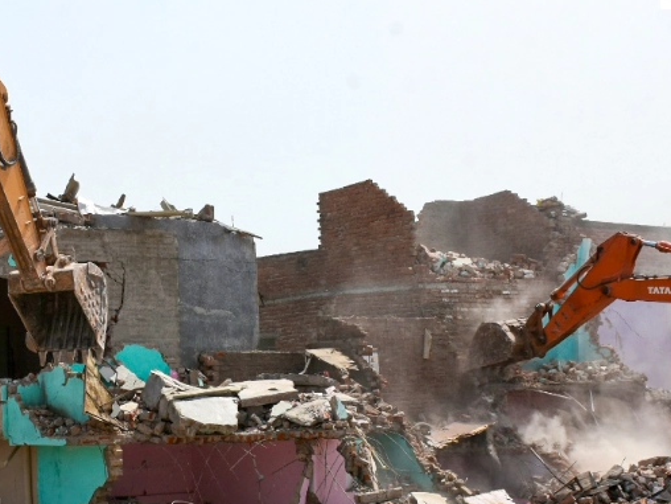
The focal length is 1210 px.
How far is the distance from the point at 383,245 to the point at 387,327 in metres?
2.42

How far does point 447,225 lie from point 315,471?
37.4 ft

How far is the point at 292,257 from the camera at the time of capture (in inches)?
1030

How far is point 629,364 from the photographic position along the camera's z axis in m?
26.8

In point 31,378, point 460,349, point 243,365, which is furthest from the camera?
point 460,349

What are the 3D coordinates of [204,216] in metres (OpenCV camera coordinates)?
(-2.01, -0.54, 18.44)

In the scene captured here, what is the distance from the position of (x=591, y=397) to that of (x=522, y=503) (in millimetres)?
4037

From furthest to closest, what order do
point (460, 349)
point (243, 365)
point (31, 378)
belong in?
1. point (460, 349)
2. point (243, 365)
3. point (31, 378)

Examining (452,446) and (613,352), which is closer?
(452,446)

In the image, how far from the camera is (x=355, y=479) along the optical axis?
1625cm

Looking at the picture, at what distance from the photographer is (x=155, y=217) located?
17692 millimetres

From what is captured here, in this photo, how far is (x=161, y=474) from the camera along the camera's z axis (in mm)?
17116

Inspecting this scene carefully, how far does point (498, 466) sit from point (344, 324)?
389 cm

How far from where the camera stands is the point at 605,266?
53.9 feet

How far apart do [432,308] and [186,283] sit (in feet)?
21.1

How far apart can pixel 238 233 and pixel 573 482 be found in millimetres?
6580

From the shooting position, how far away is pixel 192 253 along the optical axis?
18123mm

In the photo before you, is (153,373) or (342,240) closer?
(153,373)

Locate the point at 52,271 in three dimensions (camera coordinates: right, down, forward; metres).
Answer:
(-2.97, 0.20, 12.53)

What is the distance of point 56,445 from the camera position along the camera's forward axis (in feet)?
49.0

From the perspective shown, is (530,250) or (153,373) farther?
(530,250)

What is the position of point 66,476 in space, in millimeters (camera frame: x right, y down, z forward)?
(-3432, 2869, 15146)

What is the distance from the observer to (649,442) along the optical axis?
21846mm
